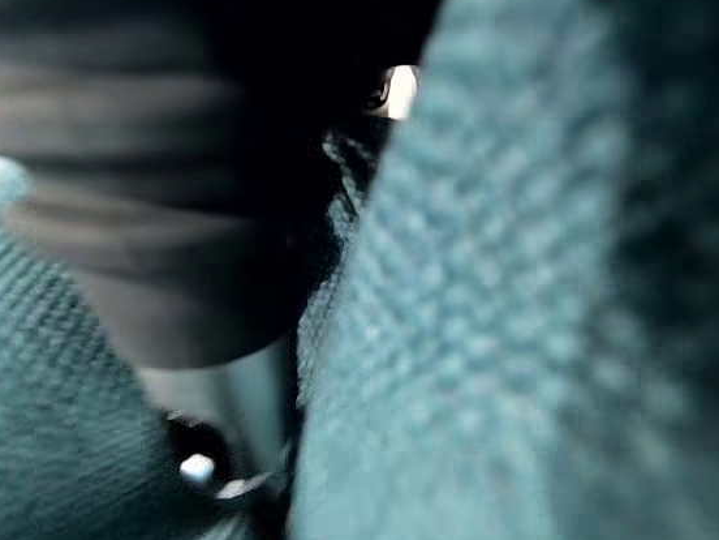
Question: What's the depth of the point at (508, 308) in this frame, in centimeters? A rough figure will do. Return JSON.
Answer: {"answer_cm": 6}

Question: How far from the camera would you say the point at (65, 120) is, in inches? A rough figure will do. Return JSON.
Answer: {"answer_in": 3}

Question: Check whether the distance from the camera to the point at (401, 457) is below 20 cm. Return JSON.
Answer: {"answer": true}

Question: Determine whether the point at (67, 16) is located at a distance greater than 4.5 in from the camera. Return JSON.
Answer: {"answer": false}

